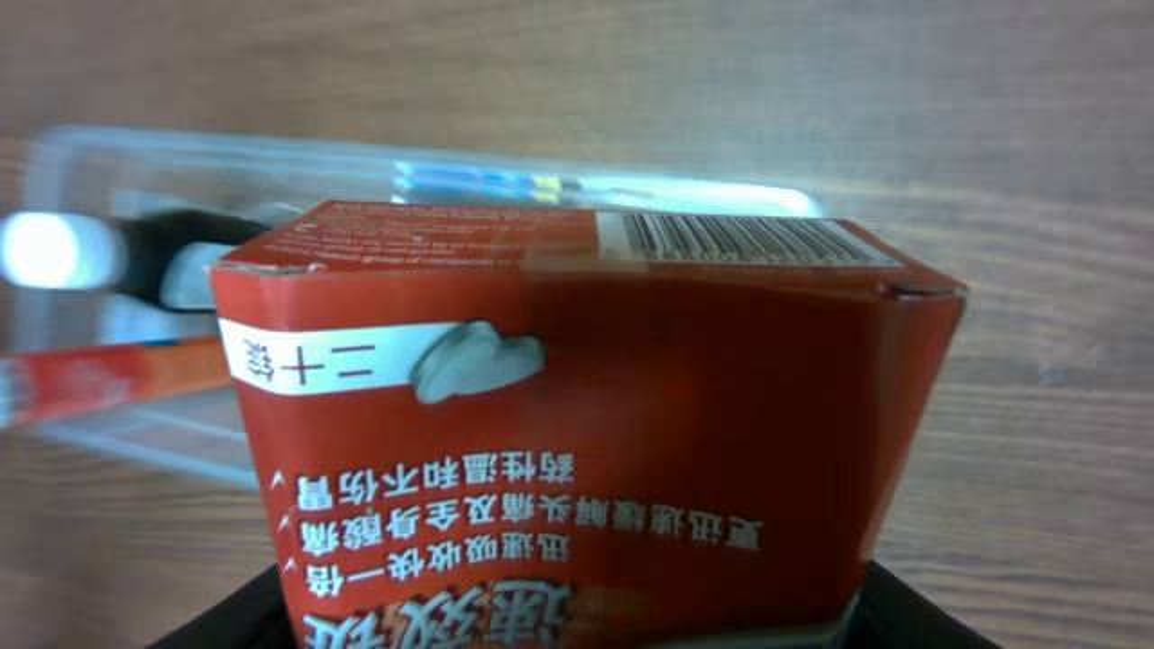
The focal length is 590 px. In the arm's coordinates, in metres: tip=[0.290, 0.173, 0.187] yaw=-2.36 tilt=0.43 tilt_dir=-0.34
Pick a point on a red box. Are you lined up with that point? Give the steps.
Red box: pixel (577, 433)
Spot straight below the gripper: (570, 536)
Gap right in the image ~ 0.007 m
Gap up in the image ~ 0.025 m
Image right, in the arm's axes = (cos(yaw), sin(yaw)) = (cos(-2.36), sin(-2.36)) = (-0.710, -0.704)
Image up, in the arm's axes = (-sin(yaw), cos(yaw)) = (0.704, -0.710)
Move = gap right * image right + gap up * image up = 0.007 * (-0.710, -0.704) + 0.025 * (0.704, -0.710) = (0.013, -0.023) m
Goal = tip + move = (0.290, 0.173) + (0.013, -0.023) = (0.303, 0.150) m
Length of the move = sqrt(0.013**2 + (-0.023)**2) = 0.026 m
Lined up (within 0.02 m)? 0.026 >= 0.02, so no
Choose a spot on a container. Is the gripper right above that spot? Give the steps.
Container: pixel (109, 163)
Spot straight below the gripper: (570, 536)
Gap right in the image ~ -0.331 m
Gap up in the image ~ 0.119 m
Image right, in the arm's axes = (cos(yaw), sin(yaw)) = (cos(-2.36), sin(-2.36)) = (-0.710, -0.704)
Image up, in the arm's axes = (-sin(yaw), cos(yaw)) = (0.704, -0.710)
Move = gap right * image right + gap up * image up = -0.331 * (-0.710, -0.704) + 0.119 * (0.704, -0.710) = (0.319, 0.149) m
Goal = tip + move = (0.290, 0.173) + (0.319, 0.149) = (0.609, 0.322) m
Length of the move = sqrt(0.319**2 + 0.149**2) = 0.352 m
Lined up (within 0.02 m)? 0.352 >= 0.02, so no
